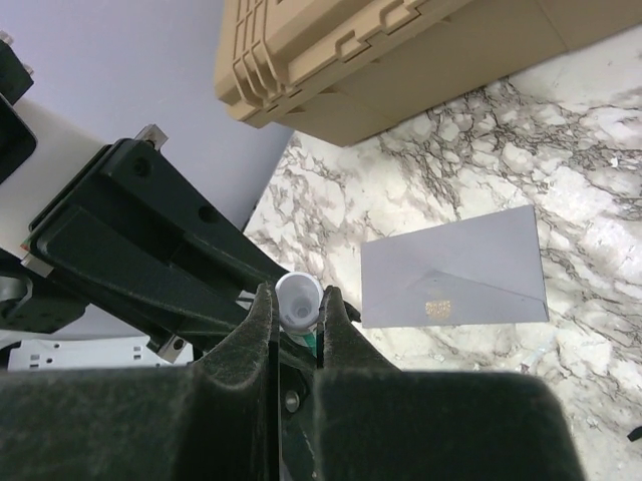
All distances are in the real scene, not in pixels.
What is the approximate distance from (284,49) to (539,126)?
0.850 ft

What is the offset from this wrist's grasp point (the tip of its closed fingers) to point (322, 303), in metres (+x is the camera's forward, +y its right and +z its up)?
(-0.022, 0.005, 0.000)

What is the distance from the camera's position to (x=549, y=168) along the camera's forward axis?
37.2 cm

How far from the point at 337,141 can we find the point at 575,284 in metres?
0.347

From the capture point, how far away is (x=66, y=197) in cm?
15.4

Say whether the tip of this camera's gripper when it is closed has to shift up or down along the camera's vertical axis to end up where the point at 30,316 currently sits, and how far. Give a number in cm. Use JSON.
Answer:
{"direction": "down", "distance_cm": 2.8}

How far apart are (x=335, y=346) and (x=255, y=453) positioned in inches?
1.23

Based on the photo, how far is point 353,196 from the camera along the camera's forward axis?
1.836 ft

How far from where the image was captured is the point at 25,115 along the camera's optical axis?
0.502 feet

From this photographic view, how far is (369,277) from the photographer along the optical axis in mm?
514

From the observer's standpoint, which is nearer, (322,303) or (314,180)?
(322,303)

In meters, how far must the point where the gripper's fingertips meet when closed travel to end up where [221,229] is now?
0.052

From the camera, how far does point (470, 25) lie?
1.083 feet

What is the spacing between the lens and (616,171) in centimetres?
33.1

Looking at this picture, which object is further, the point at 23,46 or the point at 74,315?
the point at 23,46

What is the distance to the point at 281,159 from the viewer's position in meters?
0.716

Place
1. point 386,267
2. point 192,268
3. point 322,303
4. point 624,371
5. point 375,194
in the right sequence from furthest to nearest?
point 375,194 > point 386,267 > point 624,371 > point 192,268 > point 322,303

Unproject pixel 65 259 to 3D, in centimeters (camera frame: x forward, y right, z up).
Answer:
(14.4, -9.5, -0.6)

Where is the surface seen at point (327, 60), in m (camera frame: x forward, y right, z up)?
(0.350, 0.003, 0.163)

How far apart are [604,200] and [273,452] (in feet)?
1.201

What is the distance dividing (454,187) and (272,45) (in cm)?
24.4

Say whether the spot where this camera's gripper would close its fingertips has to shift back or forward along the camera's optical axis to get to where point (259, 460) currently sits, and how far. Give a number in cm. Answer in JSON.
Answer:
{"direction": "back", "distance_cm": 8.2}

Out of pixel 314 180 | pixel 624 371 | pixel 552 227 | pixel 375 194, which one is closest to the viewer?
pixel 624 371

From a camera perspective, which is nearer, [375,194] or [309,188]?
[375,194]

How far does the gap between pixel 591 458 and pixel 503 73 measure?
45.2 cm

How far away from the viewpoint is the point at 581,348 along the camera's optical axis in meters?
0.328

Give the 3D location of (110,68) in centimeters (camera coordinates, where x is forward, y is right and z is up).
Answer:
(55.8, -30.6, 25.1)
